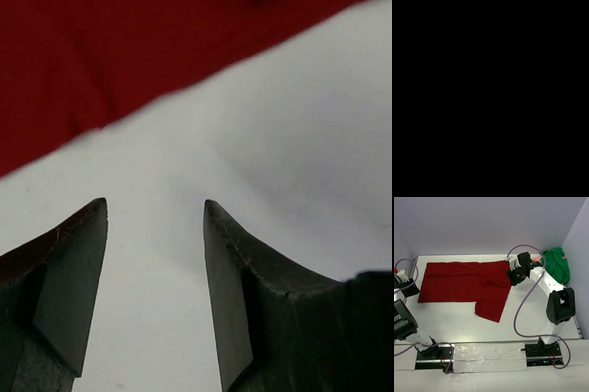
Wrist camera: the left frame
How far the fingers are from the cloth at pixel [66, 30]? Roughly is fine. 12 centimetres
